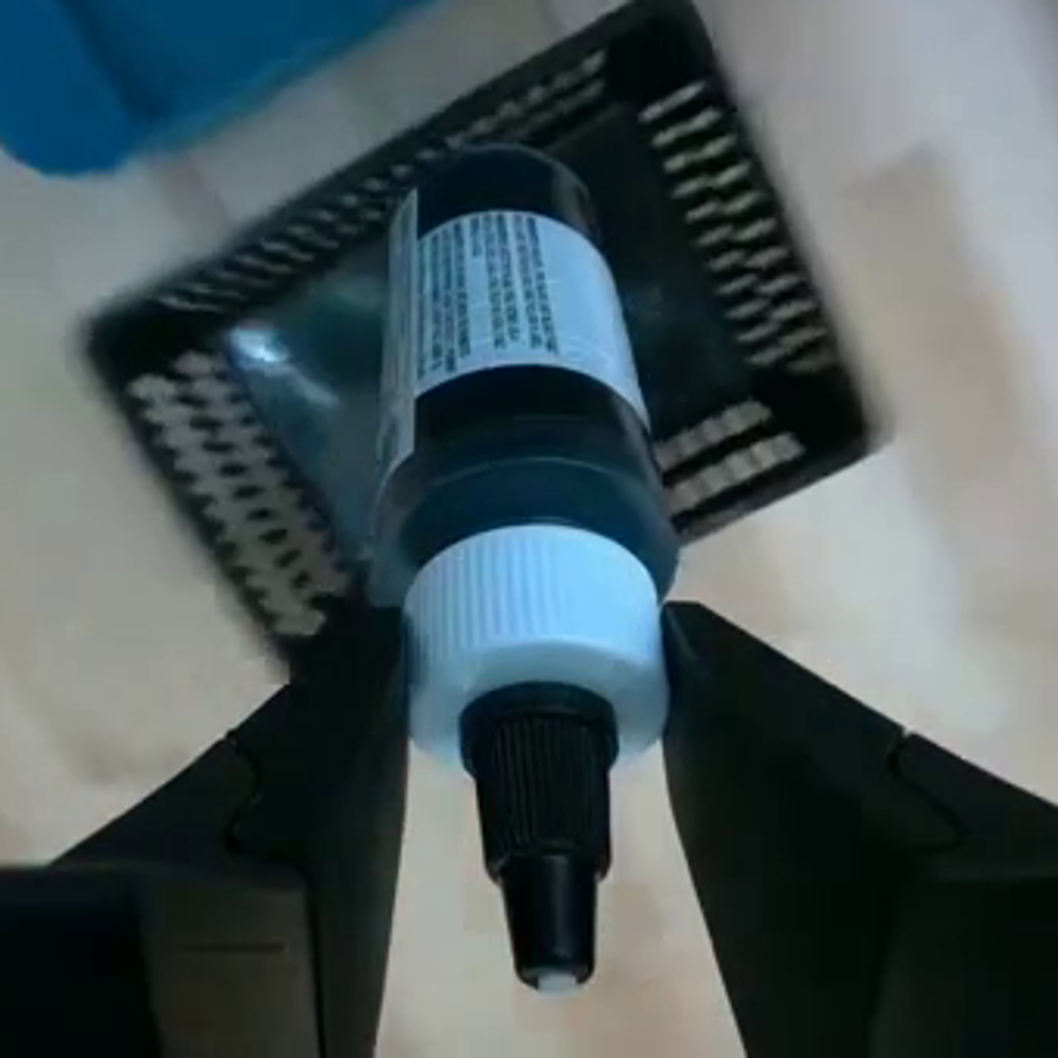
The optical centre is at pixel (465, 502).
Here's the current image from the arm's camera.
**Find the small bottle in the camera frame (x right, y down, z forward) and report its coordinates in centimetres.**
(0.6, 0.3, 10.2)

